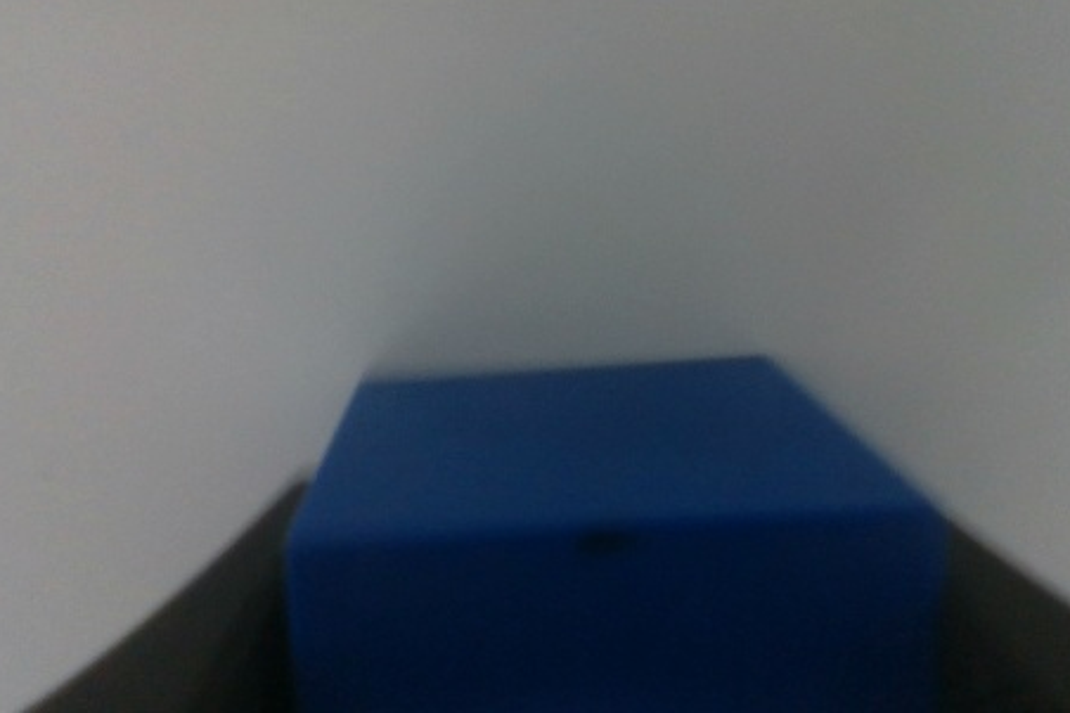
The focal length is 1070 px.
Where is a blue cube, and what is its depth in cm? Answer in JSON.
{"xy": [616, 536], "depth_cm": 9.2}
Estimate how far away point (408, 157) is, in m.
0.135
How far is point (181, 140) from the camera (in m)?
0.133
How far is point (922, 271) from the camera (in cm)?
14.2
